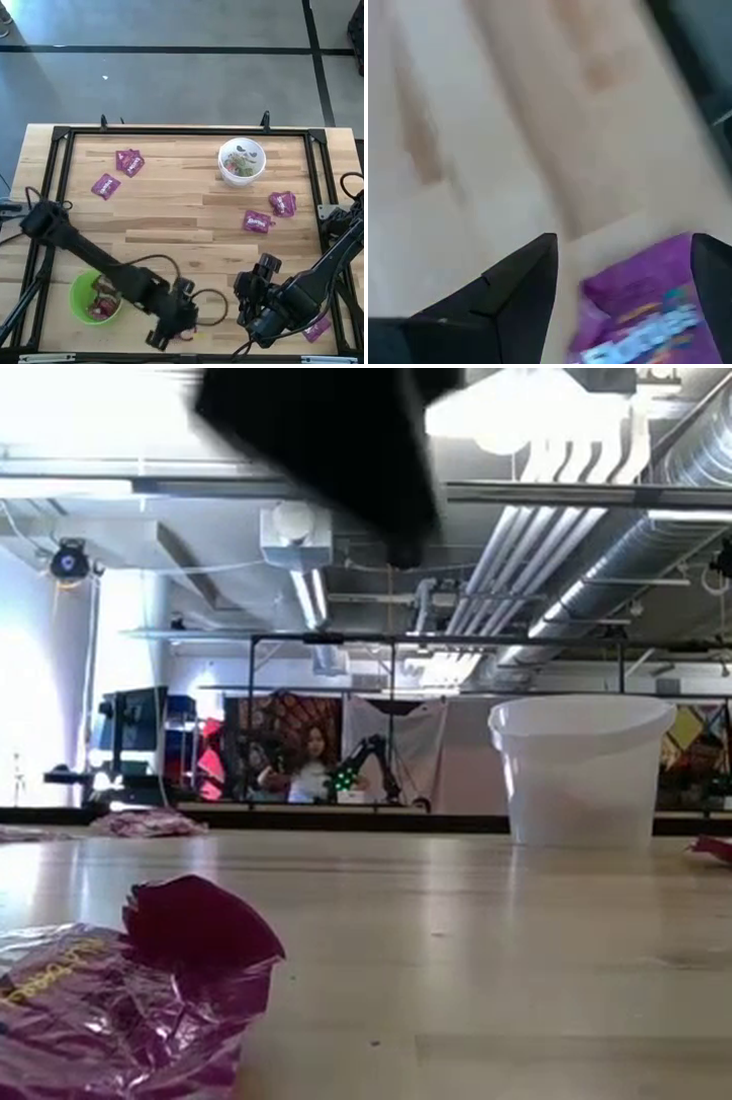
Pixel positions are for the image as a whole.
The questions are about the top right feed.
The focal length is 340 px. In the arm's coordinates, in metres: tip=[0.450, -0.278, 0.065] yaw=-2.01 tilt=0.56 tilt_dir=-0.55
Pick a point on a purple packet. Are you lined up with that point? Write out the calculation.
Purple packet: at (647, 317)
Where the gripper would land: (608, 255)
Gap right in the image ≈ 0.019 m
Gap up in the image ≈ -0.030 m
Image right, in the arm's axes = (cos(yaw), sin(yaw)) = (cos(-2.01), sin(-2.01)) = (-0.425, -0.905)
Image up, in the arm's axes = (-sin(yaw), cos(yaw)) = (0.905, -0.425)
Move = gap right · image right + gap up · image up = 0.019 · (-0.425, -0.905) + (-0.030) · (0.905, -0.425) = (-0.035, -0.004) m
New position = tip + move = (0.450, -0.278) + (-0.035, -0.004) = (0.415, -0.282) m
Length of the move = √((-0.035)² + (-0.004)²) = 0.035 m
Lined up (within 0.02 m)? 0.035 ≥ 0.02, so no
